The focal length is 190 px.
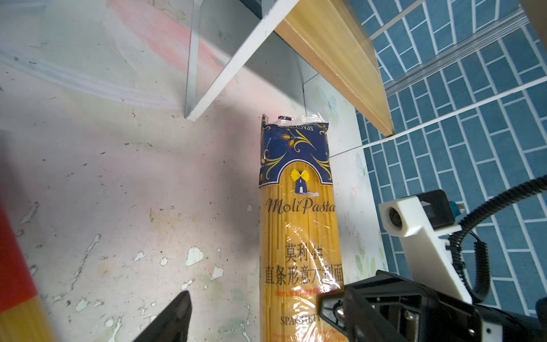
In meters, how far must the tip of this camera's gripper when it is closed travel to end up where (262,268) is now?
0.075

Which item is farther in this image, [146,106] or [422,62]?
[422,62]

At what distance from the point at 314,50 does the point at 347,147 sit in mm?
477

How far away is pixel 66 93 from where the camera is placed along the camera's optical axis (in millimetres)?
180

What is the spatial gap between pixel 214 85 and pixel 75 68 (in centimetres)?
13.2

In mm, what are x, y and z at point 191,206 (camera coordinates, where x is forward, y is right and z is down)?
(233, -92, 22)

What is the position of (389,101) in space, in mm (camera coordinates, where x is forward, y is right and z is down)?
(711, 456, -295)

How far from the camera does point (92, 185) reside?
0.580ft

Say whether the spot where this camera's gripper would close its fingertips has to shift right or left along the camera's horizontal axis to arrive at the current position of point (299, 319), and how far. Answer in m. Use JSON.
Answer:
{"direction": "right", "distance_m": 0.026}

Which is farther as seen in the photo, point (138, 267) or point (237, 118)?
point (237, 118)

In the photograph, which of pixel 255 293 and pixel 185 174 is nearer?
pixel 185 174

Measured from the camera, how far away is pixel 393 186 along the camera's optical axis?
674 millimetres

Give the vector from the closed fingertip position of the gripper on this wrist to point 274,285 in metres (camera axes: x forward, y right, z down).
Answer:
(0.061, 0.007, 0.023)

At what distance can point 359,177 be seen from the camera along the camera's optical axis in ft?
2.034

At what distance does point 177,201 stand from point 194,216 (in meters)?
0.026

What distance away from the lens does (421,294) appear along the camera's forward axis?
14.2 centimetres

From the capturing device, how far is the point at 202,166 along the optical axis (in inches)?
10.07

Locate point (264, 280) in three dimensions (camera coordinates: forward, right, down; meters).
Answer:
(0.163, -0.002, 0.074)

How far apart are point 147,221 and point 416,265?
10.23 inches

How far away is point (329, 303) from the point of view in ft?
0.496

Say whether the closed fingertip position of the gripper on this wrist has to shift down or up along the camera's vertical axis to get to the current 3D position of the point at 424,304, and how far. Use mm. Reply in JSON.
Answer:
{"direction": "down", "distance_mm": 28}

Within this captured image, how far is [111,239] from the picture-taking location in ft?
0.582

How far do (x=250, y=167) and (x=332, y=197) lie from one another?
6.33 inches

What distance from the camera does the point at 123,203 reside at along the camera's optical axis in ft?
0.621

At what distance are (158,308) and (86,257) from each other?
3.06 inches

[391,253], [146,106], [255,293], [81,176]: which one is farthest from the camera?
[391,253]

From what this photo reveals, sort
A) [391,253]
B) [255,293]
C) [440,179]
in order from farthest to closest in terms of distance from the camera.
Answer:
[391,253], [440,179], [255,293]
